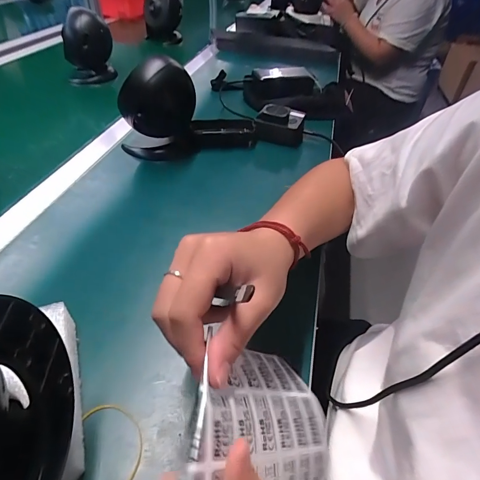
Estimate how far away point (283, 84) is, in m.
0.676
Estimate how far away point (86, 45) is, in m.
0.678
